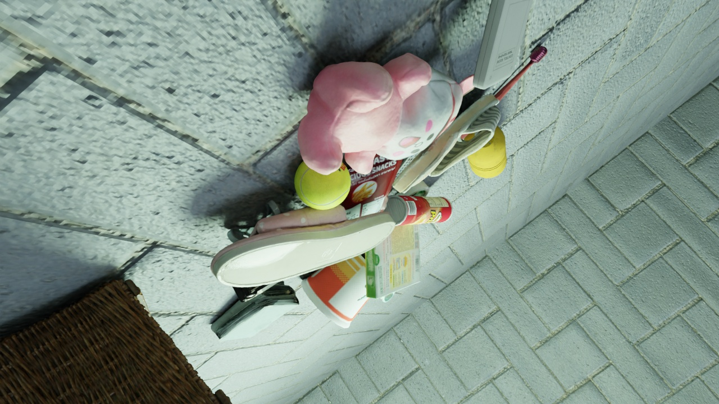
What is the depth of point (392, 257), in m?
0.92
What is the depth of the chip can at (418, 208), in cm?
92.0
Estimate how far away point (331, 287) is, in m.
0.92
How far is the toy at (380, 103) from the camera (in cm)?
53.8
